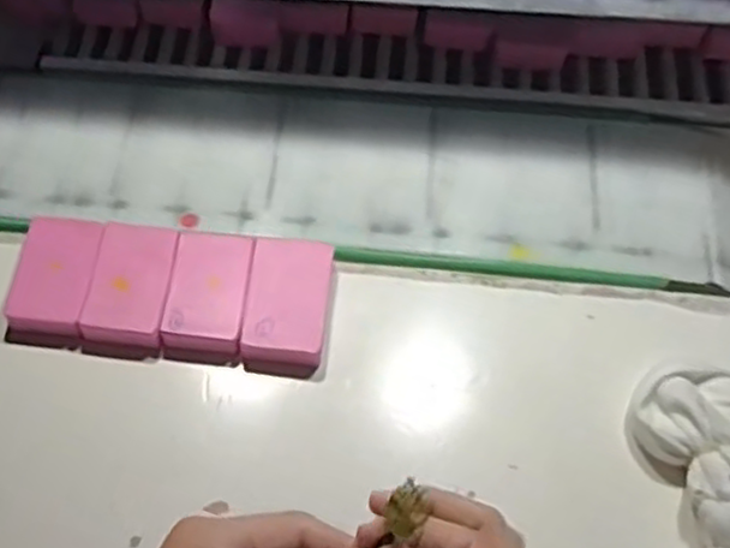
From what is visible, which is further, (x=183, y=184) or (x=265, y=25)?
(x=265, y=25)

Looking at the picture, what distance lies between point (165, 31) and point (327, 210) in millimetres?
196

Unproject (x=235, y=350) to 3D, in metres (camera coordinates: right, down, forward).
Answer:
(-0.072, 0.042, 0.446)

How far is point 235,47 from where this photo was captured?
0.575 meters

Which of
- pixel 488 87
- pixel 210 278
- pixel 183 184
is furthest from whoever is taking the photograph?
pixel 488 87

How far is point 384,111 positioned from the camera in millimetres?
551

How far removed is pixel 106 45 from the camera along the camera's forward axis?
576mm

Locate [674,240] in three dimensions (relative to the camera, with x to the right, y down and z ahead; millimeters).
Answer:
(173, -17, 508)

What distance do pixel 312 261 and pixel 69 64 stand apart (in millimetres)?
239

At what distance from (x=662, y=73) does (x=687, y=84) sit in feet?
0.056

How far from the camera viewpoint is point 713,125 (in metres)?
0.562

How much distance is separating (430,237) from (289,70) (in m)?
0.167

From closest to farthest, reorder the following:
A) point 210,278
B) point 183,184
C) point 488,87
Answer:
point 210,278, point 183,184, point 488,87

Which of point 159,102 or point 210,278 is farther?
point 159,102

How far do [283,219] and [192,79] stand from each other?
0.448ft

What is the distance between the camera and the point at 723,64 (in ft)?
1.949

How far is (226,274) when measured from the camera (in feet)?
1.498

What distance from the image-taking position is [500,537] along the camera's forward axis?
33.8 centimetres

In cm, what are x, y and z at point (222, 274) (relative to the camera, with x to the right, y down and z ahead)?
(-8.1, 0.1, 45.6)

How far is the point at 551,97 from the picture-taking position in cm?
56.8

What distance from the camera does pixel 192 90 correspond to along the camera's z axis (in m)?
0.550

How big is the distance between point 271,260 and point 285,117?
11.8cm
